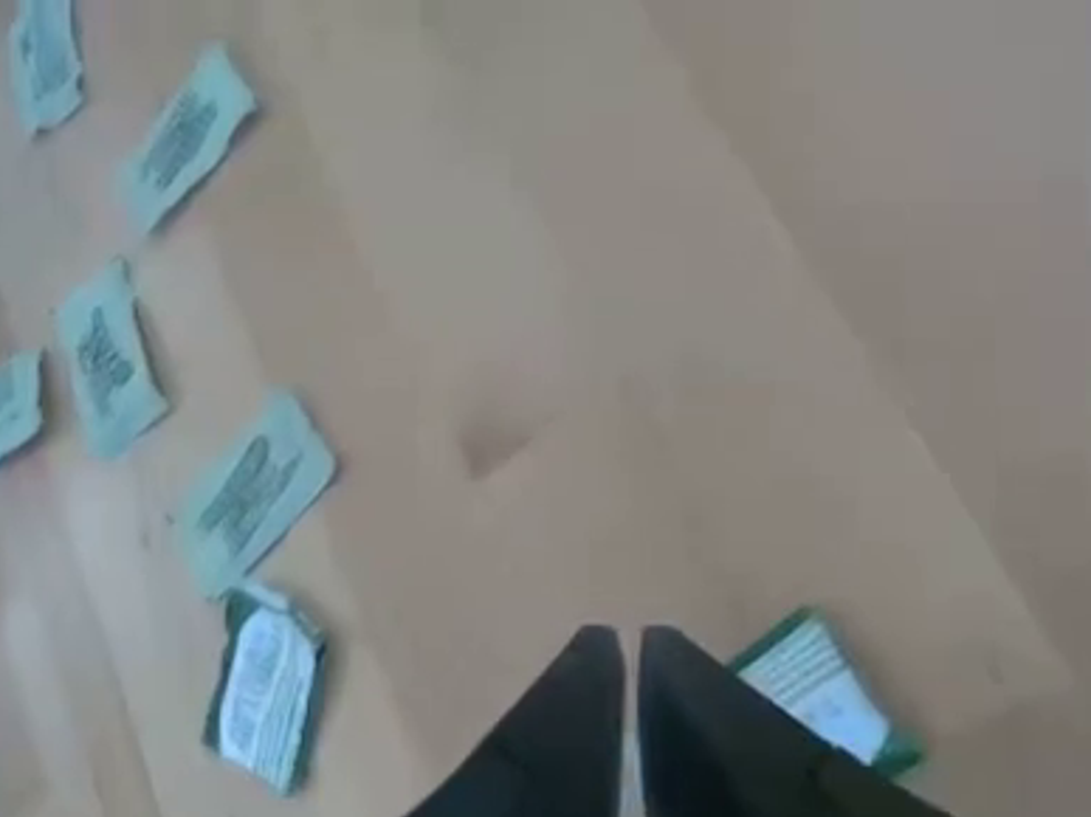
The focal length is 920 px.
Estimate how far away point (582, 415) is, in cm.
21.7
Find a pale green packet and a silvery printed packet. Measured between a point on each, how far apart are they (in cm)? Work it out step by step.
Pale green packet: pixel (122, 407), depth ≈ 29.5 cm
Silvery printed packet: pixel (184, 150), depth ≈ 29.1 cm
Offset across the image ≈ 8.5 cm
Depth offset = 29.5 - 29.1 = 0.4 cm
Total distance = sqrt(offset across the image^2 + depth offset^2) = sqrt(8.5^2 + 0.4^2) = 8.5 cm
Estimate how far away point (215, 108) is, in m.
0.285
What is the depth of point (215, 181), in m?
0.283
